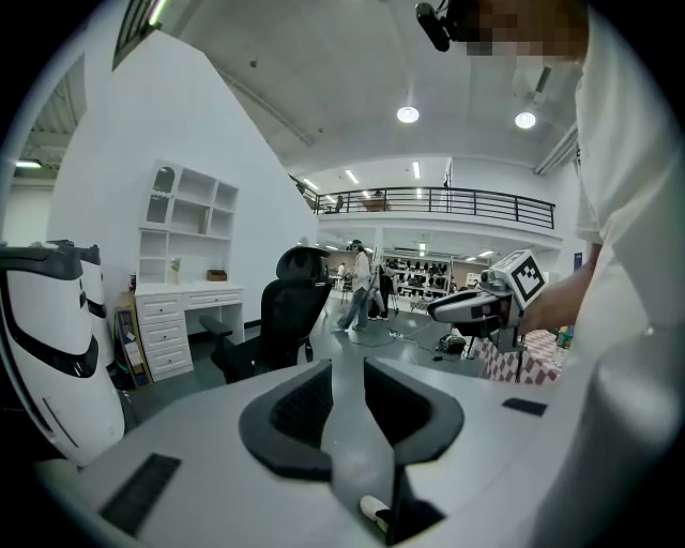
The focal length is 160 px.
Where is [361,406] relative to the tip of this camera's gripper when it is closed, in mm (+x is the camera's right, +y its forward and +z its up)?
(129, 993, -1016)

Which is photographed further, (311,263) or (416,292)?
(416,292)

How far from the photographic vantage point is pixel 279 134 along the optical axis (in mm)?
5055

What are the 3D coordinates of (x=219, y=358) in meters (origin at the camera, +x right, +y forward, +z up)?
(-0.663, 0.680, -0.442)

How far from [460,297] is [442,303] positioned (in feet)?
0.137

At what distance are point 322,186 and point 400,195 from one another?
16.729 feet

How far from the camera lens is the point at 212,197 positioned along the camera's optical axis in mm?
1371

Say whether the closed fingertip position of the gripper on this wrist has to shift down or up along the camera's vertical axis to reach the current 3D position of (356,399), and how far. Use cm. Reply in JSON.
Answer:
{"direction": "down", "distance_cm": 100.7}

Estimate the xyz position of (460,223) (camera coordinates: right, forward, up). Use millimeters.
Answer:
(3168, 3733, 1427)

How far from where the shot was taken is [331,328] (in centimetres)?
286.7

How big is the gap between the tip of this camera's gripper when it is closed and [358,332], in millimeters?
2838

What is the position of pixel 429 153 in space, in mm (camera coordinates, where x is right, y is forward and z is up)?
(2640, 3953, 3781)

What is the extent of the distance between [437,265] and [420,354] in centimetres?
350.2

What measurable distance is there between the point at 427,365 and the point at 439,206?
169.99 inches

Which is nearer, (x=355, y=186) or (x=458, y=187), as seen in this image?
(x=458, y=187)

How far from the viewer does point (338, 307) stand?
14.722 feet

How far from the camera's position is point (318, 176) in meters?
7.284

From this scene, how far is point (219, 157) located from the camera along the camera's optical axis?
1.358m

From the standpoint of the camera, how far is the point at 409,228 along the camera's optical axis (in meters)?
4.367

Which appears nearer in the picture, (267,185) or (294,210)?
(267,185)

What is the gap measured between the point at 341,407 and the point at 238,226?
224.2 centimetres

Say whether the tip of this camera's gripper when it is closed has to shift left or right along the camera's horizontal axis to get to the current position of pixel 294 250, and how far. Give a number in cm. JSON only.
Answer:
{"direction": "left", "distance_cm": 22.4}

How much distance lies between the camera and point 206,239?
155.6cm

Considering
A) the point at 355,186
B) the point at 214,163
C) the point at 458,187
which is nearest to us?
the point at 214,163

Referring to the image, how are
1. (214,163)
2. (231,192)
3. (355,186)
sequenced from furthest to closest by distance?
1. (355,186)
2. (231,192)
3. (214,163)

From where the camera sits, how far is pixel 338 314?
3.841 metres

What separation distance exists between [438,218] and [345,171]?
201.00 inches
